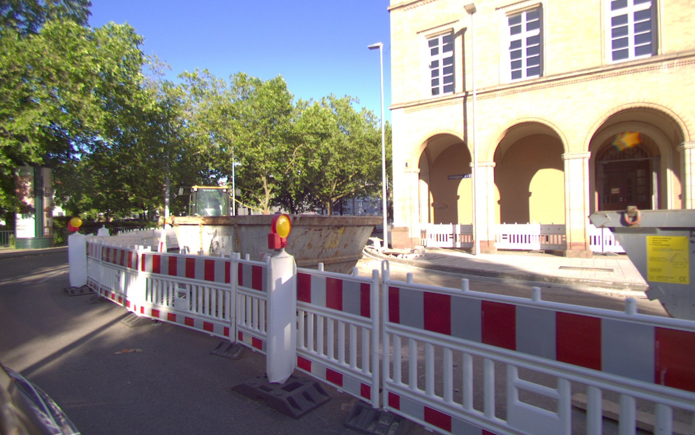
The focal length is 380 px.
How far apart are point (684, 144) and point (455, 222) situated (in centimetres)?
862

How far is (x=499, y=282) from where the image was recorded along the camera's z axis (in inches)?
392

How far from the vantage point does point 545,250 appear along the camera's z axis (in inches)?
556

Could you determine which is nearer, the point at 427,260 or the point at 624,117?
the point at 427,260

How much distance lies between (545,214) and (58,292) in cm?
1651

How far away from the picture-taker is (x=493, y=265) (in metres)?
11.3

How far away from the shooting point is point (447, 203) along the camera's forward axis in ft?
59.5

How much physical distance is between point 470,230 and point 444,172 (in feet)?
12.4

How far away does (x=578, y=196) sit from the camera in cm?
1260

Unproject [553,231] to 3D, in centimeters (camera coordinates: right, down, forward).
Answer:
(753, 49, 1394)

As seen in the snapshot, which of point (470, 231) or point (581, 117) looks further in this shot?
point (470, 231)

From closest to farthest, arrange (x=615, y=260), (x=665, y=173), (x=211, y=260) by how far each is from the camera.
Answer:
(x=211, y=260)
(x=615, y=260)
(x=665, y=173)

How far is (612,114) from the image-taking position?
12.2 meters

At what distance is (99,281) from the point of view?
693 centimetres

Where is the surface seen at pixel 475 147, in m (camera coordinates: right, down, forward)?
(4.81, -2.58, 14.27)

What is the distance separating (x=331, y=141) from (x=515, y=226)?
23.5m

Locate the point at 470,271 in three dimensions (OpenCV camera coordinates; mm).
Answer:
(3460, 1463, 10707)

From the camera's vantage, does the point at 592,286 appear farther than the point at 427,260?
No

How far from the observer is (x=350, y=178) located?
47025 millimetres

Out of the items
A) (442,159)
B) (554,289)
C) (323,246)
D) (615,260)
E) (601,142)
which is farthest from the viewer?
(442,159)

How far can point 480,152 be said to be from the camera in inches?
559

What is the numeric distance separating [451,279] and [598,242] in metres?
6.34

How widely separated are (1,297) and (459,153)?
16.6 m
